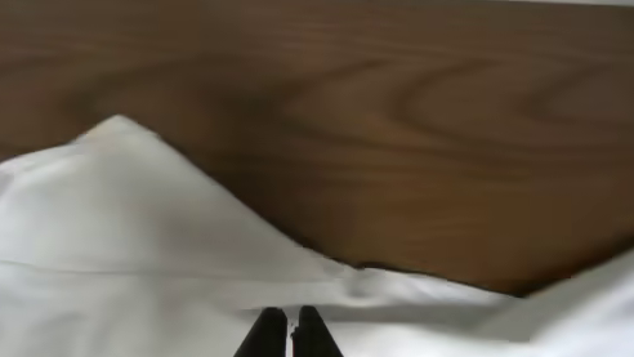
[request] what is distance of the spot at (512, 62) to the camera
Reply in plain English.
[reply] Looks like 33.1 centimetres.
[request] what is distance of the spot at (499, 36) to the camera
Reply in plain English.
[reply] Looks like 34.0 centimetres.
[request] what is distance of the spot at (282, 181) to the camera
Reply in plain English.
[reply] Looks like 24.7 centimetres.
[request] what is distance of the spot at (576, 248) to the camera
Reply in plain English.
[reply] Looks like 27.5 centimetres.
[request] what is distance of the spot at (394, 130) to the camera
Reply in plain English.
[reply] Looks like 28.0 centimetres.
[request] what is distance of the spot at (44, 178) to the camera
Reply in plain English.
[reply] Looks like 21.3 centimetres.
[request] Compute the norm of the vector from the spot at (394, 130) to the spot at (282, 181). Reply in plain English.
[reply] I'd say 8.5 centimetres.
